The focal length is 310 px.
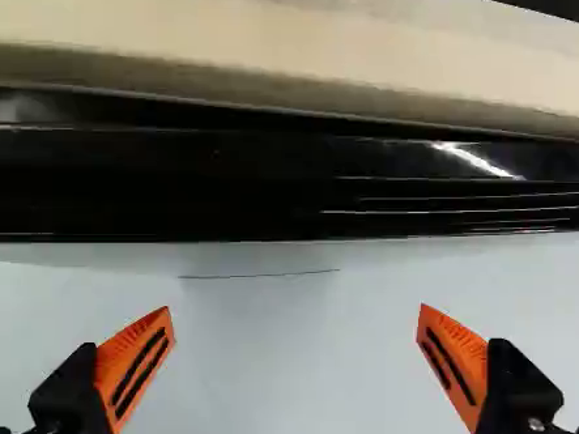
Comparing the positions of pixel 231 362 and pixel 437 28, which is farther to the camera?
pixel 231 362

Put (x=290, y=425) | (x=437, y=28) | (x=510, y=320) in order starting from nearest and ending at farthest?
(x=437, y=28)
(x=290, y=425)
(x=510, y=320)

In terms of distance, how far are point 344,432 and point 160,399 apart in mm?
512

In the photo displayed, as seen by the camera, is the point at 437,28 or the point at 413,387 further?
the point at 413,387

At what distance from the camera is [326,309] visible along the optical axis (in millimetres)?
896

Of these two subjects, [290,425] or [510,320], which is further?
[510,320]

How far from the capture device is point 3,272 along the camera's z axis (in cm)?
77.0

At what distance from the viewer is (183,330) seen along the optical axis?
809 millimetres

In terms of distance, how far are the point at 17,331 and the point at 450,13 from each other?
40.01 inches

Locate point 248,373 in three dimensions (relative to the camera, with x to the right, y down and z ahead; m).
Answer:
(-0.110, 0.428, 0.817)

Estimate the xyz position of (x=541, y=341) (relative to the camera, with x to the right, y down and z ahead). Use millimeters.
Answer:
(864, 428, 1009)

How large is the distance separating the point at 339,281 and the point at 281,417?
409mm

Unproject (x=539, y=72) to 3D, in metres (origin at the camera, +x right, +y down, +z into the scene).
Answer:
(0.116, -0.067, 0.148)

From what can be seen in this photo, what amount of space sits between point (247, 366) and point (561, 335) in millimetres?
1086

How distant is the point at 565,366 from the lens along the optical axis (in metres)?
1.006

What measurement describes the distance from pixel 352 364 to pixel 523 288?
26.40 inches

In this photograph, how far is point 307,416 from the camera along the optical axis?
820mm

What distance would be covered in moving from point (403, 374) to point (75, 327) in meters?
0.913

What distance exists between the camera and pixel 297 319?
2.864 ft

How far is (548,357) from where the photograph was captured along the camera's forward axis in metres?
1.002

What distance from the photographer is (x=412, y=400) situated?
884mm

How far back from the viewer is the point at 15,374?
2.360 ft

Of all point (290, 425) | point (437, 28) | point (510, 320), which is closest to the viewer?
point (437, 28)
